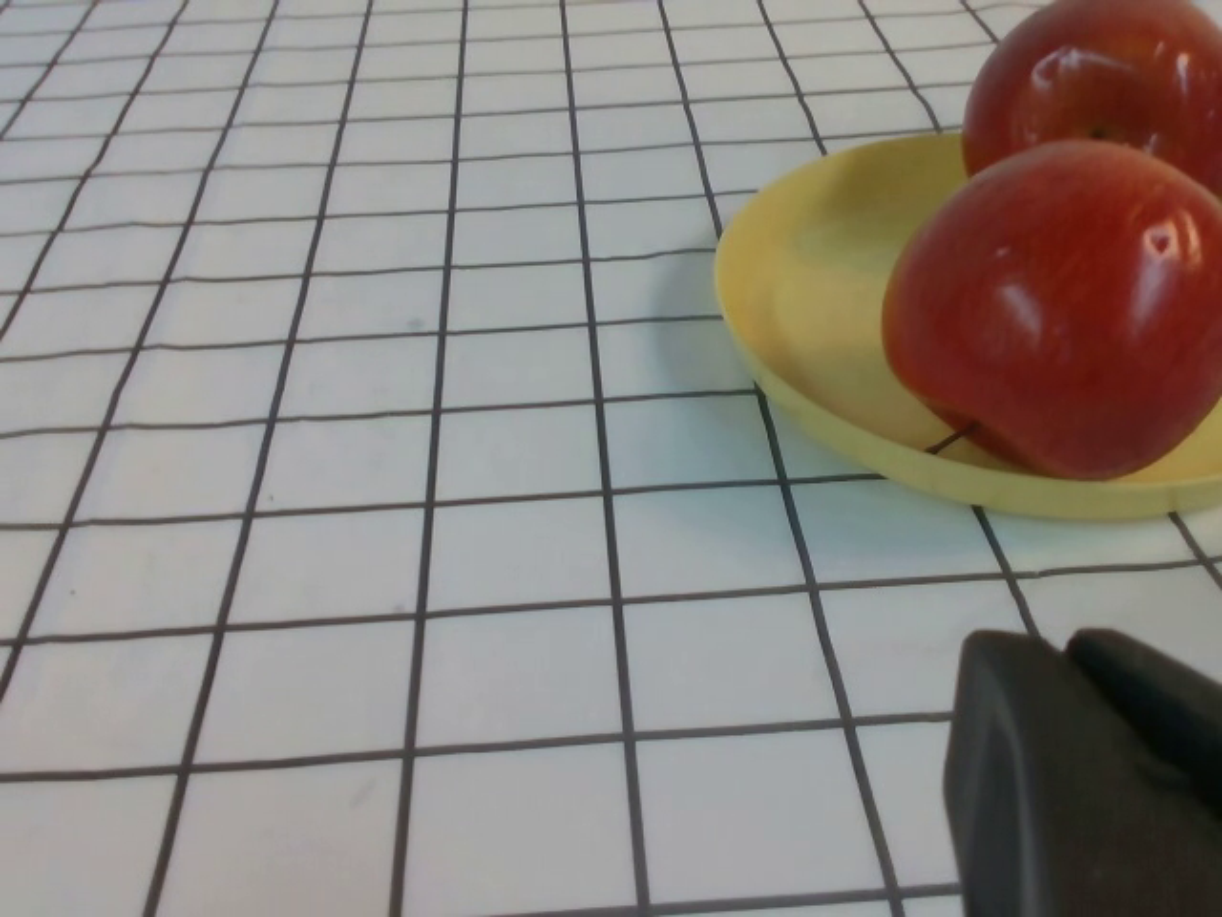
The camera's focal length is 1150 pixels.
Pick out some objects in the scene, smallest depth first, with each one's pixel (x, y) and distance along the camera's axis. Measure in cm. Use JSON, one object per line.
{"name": "red apple", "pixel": [1060, 308], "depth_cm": 24.7}
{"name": "red apple", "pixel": [1146, 75], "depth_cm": 31.3}
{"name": "yellow plate", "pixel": [802, 272], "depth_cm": 36.9}

